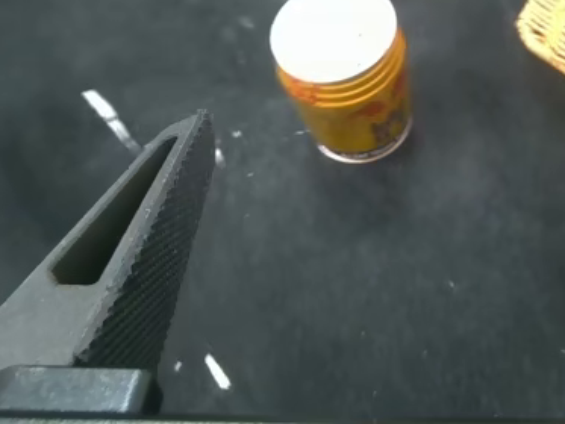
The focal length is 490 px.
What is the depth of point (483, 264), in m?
0.268
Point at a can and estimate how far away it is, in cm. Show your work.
Position in the image: (337, 35)
Opposite edges: (282, 85), (405, 59)
Apparent size = sqrt((405 - 282)**2 + (85 - 59)**2) = 126 px
True size ~ 6.2 cm
Distance from the camera = focal length * true size / apparent size = 490 * 6.2 / 126 = 24.1 cm
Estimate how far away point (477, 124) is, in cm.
30.1
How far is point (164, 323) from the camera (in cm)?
9.4
